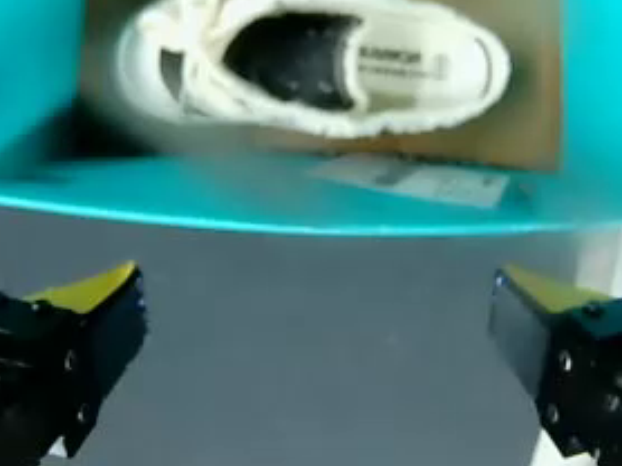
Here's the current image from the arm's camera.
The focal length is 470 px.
Input: Tell me how far into the scene pixel 383,137 sits, measured from the camera.
Output: It's roughly 339mm from the lens.
Input: Pixel 189,182: more than 500mm from the lens or not?
Output: no
Input: please estimate depth for pixel 88,408
Output: Roughly 90mm.
Input: Pixel 419,370 — depth?
Output: Approximately 394mm.
